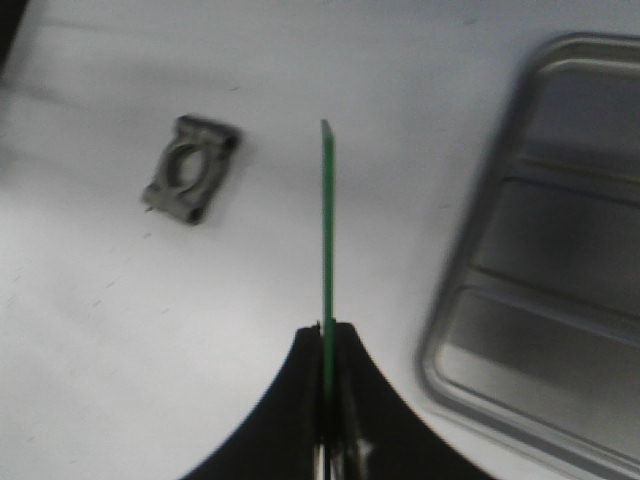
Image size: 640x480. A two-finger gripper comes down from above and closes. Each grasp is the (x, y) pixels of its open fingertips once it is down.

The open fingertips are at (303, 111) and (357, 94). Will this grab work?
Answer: No

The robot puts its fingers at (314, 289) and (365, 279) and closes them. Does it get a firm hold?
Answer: Yes

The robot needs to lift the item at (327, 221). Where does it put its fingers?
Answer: [[309, 206], [367, 192]]

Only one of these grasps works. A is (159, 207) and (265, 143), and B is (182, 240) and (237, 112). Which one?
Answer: B

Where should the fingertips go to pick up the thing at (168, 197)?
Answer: [[159, 152], [232, 190]]

